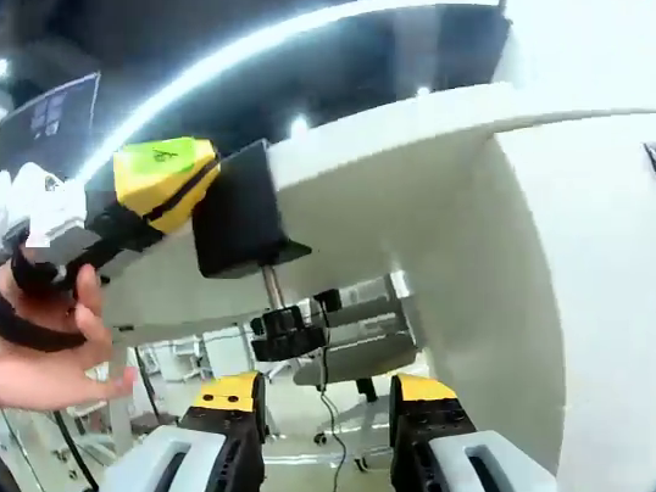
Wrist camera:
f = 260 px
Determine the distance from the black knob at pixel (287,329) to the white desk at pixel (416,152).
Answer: 10.5 centimeters
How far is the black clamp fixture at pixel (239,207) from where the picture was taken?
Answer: 10.9 centimeters
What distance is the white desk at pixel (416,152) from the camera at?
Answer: 11.3 centimeters
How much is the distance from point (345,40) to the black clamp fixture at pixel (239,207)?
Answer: 272.8 centimeters
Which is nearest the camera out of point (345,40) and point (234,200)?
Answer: point (234,200)
